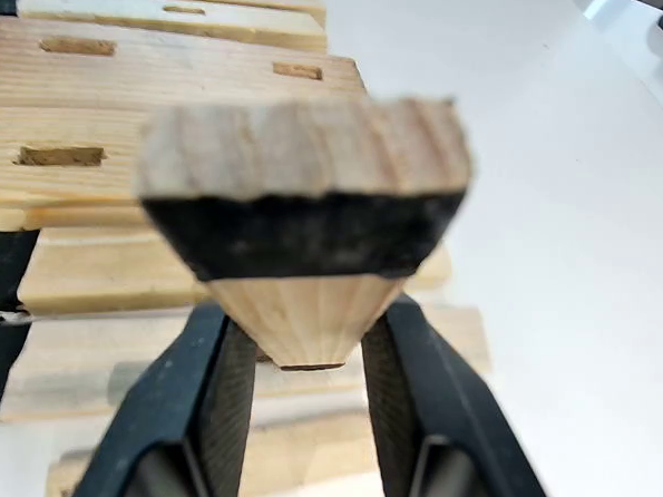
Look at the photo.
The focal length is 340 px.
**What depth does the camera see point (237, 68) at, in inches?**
Depth: 8.6 in.

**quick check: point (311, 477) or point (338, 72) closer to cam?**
The nearer one is point (311, 477).

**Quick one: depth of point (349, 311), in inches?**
Its depth is about 2.3 in.

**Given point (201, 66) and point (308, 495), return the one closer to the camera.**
Point (308, 495), it seems.

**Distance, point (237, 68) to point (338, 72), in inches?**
About 2.6 in apart.

